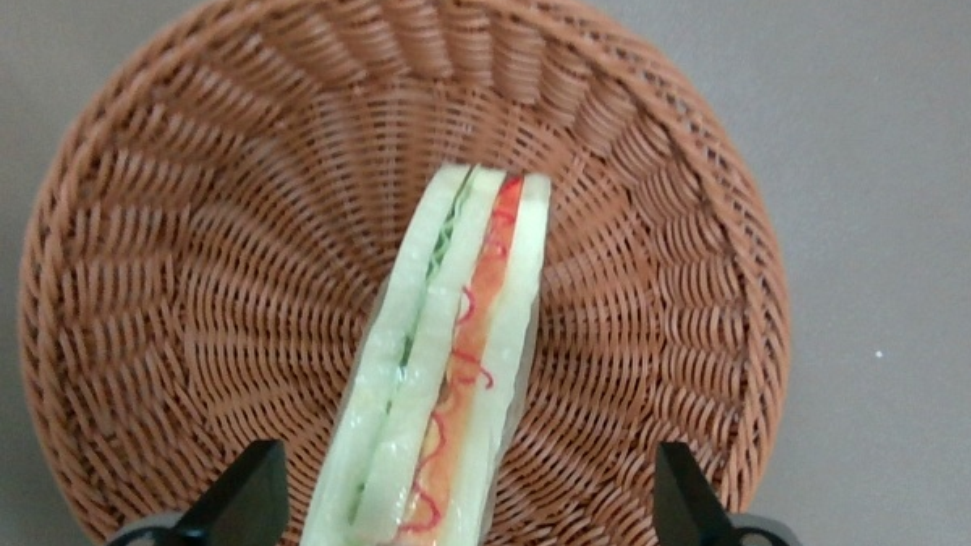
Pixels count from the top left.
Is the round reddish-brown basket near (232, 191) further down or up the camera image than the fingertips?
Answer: Up
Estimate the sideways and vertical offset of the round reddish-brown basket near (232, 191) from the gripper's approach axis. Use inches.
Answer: Left 4.5in and up 2.3in
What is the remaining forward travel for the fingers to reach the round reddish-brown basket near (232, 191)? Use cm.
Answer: 12.0cm
